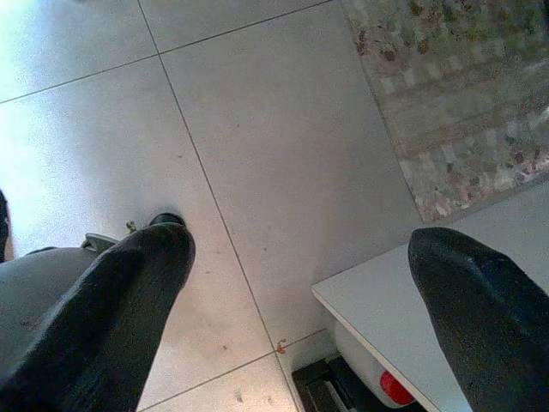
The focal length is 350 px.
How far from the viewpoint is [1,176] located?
58.3 cm

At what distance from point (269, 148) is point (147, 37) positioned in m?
0.293

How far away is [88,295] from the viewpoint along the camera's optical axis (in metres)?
0.063

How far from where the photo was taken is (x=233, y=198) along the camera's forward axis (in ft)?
2.121

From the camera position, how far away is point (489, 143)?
738 millimetres

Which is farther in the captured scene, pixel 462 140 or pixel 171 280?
pixel 462 140

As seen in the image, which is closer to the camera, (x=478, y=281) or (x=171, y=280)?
(x=478, y=281)

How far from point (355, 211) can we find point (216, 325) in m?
0.345

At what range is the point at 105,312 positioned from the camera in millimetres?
62

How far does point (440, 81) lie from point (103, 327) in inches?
31.59

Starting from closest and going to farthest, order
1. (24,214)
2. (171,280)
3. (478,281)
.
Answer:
(478,281) → (171,280) → (24,214)

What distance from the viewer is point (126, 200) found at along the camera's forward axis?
612 millimetres

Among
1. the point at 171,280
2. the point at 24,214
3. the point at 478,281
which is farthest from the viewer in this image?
the point at 24,214

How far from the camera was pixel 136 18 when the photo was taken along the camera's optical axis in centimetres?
61.3

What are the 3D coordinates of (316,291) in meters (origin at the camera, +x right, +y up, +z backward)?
(0.076, -0.166, -0.639)

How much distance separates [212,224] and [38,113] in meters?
0.352

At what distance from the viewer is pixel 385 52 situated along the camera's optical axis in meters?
0.696

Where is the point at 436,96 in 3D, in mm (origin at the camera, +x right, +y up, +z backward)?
(334, 217, -716)

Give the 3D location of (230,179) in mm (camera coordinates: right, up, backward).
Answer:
(-82, 40, -644)

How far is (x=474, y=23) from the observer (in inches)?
28.52

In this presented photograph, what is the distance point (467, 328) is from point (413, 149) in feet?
2.275

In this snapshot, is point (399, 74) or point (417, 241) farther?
point (399, 74)

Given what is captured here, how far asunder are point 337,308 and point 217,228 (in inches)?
10.16
